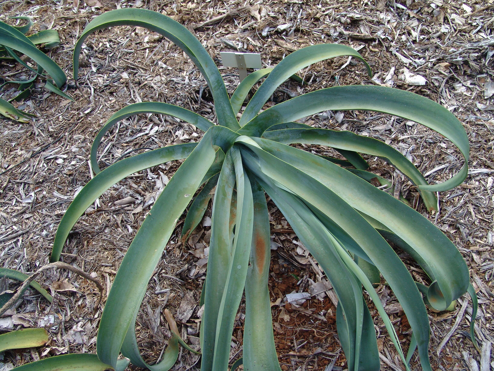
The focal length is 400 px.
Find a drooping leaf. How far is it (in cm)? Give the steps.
Location: (394, 220)
Edge pixels: (257, 139), (468, 286)
Span in the image = sqrt((468 - 257)**2 + (286 - 139)**2) = 257 px
True span ~ 40.8 cm
Depth = focal length * true span / span in the image = 400 * 40.8 / 257 = 63.5 cm
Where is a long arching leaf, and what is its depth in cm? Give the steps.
Location: (376, 104)
Edge pixels: (246, 110), (463, 129)
Span in the image = sqrt((463 - 246)**2 + (129 - 110)**2) = 218 px
True span ~ 42.1 cm
Depth = focal length * true span / span in the image = 400 * 42.1 / 218 = 77.2 cm
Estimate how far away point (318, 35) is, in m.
1.251
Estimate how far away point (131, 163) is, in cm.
82.5
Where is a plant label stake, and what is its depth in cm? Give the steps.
Location: (241, 62)
Edge pixels: (221, 59), (261, 65)
Span in the image = sqrt((261 - 221)**2 + (65 - 59)**2) = 40 px
True span ~ 10.8 cm
Depth = focal length * true span / span in the image = 400 * 10.8 / 40 = 108.0 cm
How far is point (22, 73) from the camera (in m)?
1.305
